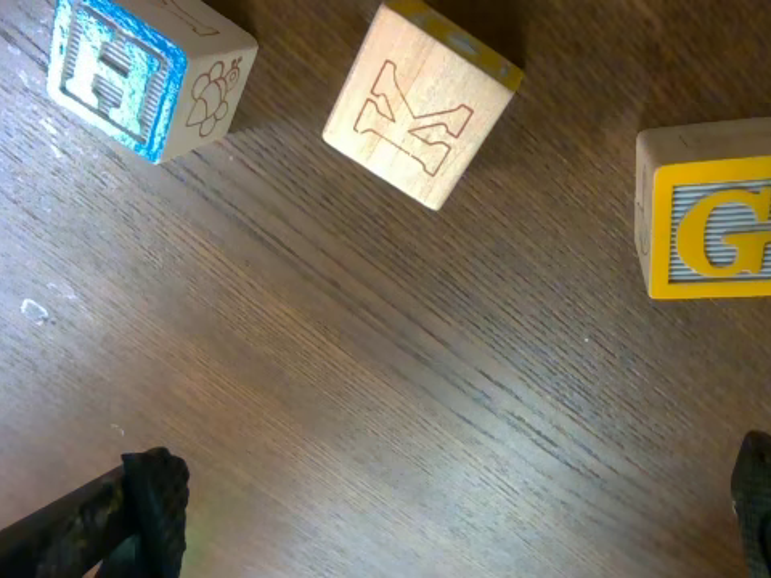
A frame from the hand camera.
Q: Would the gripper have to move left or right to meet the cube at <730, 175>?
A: right
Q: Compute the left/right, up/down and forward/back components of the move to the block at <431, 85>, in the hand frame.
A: left by 0.1 inches, up by 2.5 inches, forward by 1.6 inches
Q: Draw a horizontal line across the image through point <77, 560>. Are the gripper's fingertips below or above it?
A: above
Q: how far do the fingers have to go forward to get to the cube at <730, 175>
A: approx. 1.2 inches
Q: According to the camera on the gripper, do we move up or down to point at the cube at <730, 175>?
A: up
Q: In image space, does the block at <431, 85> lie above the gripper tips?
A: yes
